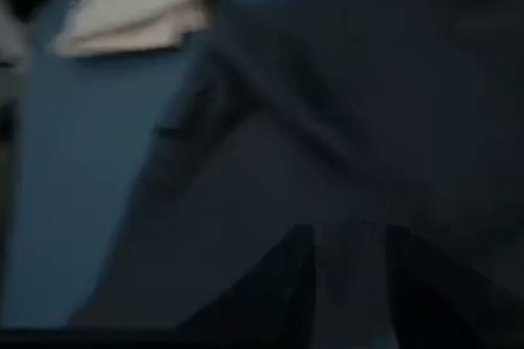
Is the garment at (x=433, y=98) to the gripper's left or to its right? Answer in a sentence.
To center on the garment at (x=433, y=98), the arm must translate right.
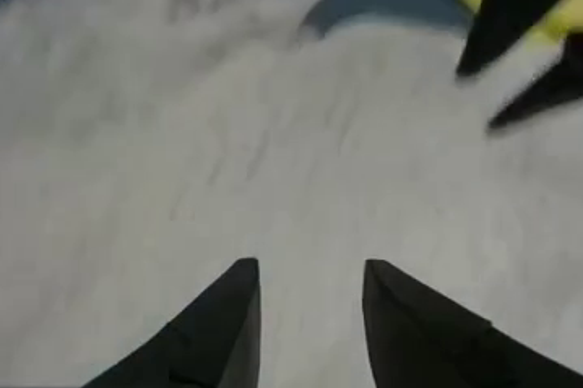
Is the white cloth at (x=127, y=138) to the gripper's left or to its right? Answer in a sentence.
To center on the white cloth at (x=127, y=138), the arm must translate left.
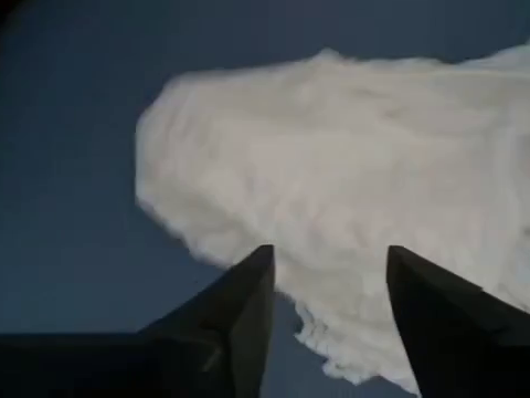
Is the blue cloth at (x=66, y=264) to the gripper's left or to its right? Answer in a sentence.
To center on the blue cloth at (x=66, y=264), the arm must translate left.
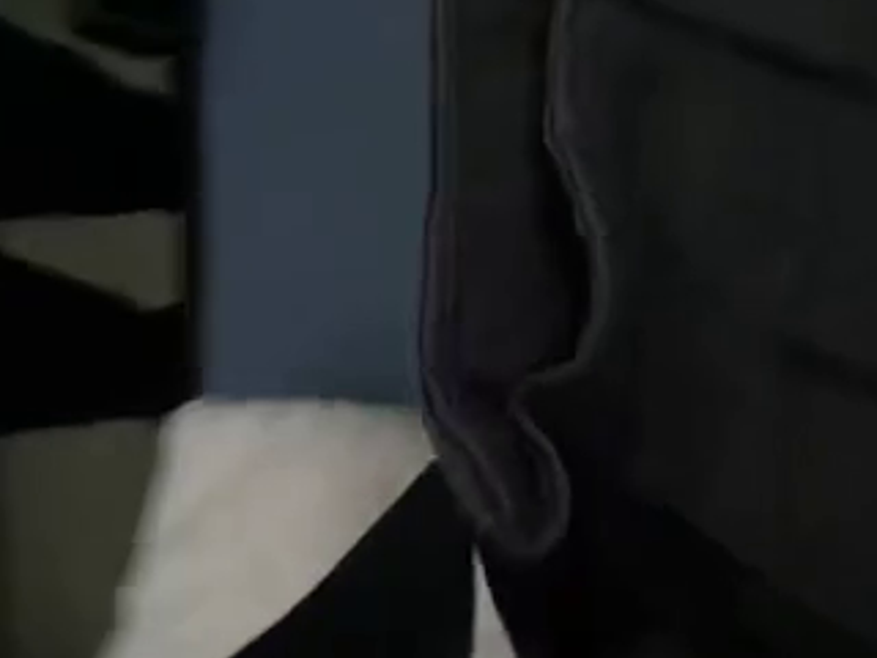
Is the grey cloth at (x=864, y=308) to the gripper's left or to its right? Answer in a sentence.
To center on the grey cloth at (x=864, y=308), the arm must translate right.
